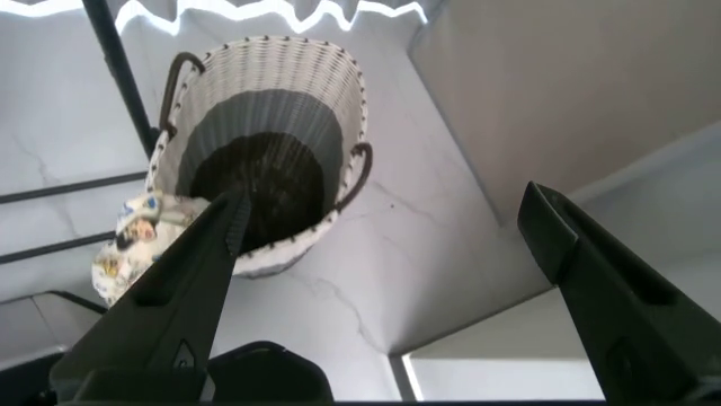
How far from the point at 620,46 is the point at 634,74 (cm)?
7.8
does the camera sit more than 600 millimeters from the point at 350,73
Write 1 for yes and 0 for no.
1
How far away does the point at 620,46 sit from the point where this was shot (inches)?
34.4
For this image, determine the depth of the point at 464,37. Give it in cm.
125.5
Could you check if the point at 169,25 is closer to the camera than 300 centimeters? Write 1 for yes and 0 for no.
1
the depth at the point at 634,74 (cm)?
86.3
